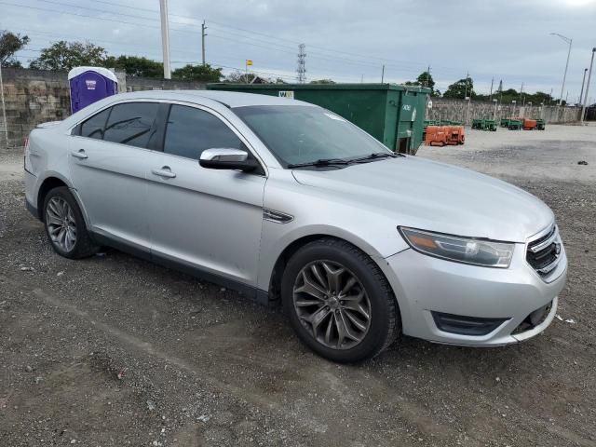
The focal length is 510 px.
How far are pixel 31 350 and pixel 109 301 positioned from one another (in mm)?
836

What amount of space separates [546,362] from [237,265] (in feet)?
7.03

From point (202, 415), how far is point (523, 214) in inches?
87.4

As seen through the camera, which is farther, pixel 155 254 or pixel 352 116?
pixel 352 116

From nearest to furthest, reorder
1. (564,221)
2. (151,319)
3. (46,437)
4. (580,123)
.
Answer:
(46,437), (151,319), (564,221), (580,123)

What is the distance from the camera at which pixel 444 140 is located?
21.1 meters

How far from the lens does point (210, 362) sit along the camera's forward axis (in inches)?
126

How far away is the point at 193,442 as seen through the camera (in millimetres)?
2490

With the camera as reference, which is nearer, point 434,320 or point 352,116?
point 434,320

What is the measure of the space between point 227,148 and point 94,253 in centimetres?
220

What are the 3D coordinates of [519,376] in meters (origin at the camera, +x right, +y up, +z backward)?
(1.38, -0.96, -3.15)

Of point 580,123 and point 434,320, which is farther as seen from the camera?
point 580,123

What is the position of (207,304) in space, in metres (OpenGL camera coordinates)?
(-0.73, -0.64, -4.04)

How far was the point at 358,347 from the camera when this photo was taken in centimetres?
303

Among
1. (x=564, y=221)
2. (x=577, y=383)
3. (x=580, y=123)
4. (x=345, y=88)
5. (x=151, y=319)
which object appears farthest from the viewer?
(x=580, y=123)

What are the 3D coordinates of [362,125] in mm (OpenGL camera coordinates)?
(1064, 1616, -8312)

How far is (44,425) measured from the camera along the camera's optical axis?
2568 millimetres

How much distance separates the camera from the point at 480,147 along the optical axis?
2069 centimetres

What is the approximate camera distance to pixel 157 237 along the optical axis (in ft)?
13.0

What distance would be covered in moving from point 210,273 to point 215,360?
2.25 feet

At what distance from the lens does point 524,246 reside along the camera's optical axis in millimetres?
2844

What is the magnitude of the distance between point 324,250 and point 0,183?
736cm

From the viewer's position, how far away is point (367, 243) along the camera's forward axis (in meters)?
2.87
